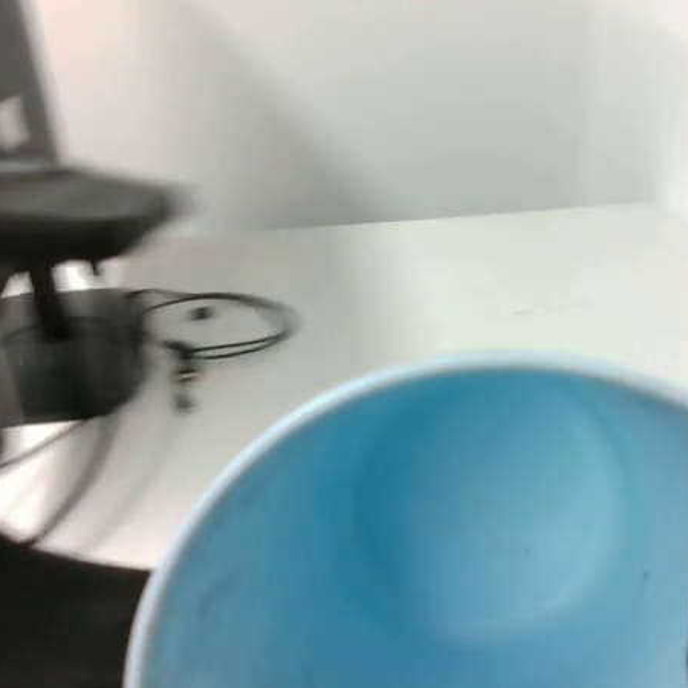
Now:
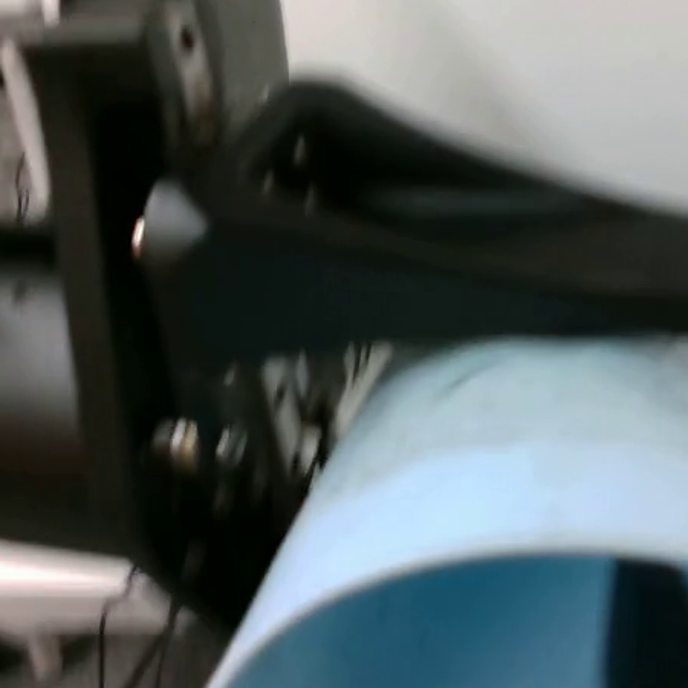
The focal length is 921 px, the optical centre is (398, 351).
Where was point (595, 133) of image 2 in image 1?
[373, 146]
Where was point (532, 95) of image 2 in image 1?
[310, 110]
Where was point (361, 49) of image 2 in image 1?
[135, 66]
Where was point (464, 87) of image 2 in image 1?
[242, 103]
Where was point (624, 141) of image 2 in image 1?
[401, 152]
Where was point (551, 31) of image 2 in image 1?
[321, 48]
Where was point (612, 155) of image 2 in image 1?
[391, 166]
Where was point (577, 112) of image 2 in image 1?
[354, 125]
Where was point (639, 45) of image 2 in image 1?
[405, 61]
